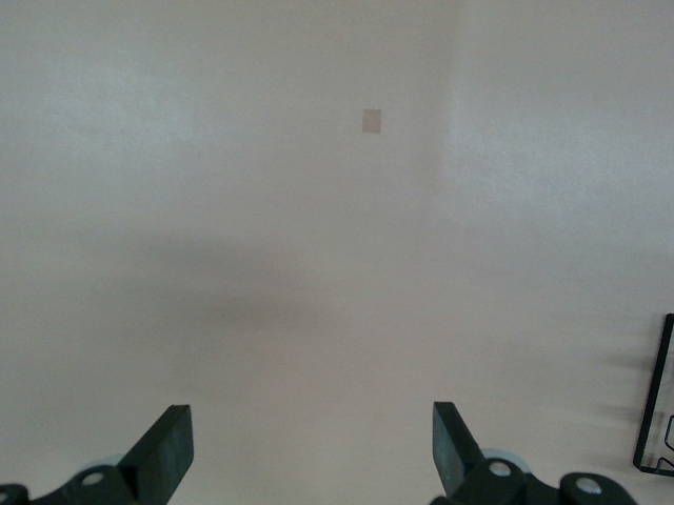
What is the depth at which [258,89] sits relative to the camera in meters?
0.53

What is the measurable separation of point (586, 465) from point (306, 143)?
1.963 ft

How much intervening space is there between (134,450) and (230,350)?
48.5 cm

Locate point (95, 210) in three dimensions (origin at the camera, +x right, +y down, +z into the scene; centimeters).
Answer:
(-34.4, -6.5, 56.9)

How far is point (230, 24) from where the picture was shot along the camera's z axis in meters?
0.52

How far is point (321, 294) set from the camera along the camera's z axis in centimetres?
56.6

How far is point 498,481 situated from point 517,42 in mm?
551

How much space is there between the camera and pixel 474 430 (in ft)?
1.90

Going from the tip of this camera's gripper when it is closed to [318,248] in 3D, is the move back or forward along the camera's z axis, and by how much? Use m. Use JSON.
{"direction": "forward", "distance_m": 0.393}

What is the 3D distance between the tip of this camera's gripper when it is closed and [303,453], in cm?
49.4

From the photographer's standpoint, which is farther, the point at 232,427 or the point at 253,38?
the point at 232,427

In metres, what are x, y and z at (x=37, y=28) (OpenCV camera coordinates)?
(-0.403, -0.304, 0.540)

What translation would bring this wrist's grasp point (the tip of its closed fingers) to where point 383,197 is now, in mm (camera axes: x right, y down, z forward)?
(68, -142, 379)

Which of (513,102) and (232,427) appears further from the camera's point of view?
(232,427)

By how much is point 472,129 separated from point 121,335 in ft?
1.86

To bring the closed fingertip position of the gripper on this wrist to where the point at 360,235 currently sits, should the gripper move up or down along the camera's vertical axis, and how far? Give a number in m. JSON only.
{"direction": "up", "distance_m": 0.092}

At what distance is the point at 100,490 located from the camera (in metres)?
0.10

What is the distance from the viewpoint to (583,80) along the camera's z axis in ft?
1.67

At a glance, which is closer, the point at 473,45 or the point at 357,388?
the point at 473,45

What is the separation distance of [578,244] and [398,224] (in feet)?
0.78

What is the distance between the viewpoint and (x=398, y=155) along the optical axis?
53.4 cm

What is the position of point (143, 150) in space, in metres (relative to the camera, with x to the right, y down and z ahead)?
(-0.268, -0.145, 0.554)

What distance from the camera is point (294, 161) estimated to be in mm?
543

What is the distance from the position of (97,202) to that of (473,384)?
0.59 m

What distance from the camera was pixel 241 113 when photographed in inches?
21.21
